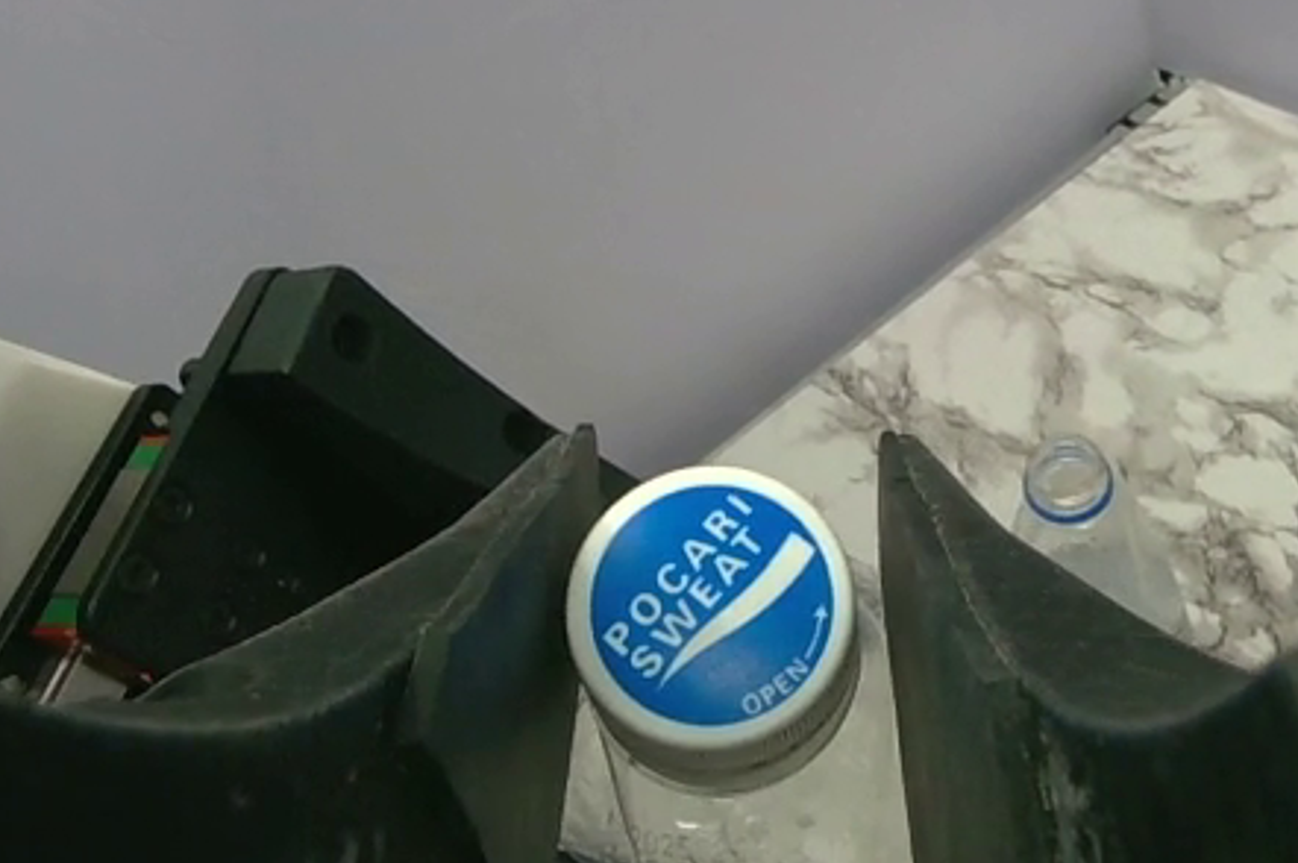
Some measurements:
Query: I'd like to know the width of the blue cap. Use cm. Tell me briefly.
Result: Something like 2.8 cm.
